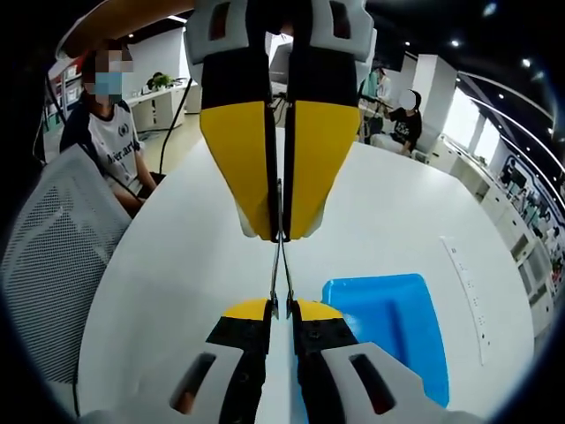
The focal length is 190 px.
pixel (354, 333) depth (from camera) = 157 millimeters
pixel (259, 303) range from camera = 95 millimeters
distance from camera to pixel (397, 173) = 470 millimeters
camera range to pixel (433, 124) = 2598 millimeters
pixel (175, 202) depth estimate = 263 millimeters
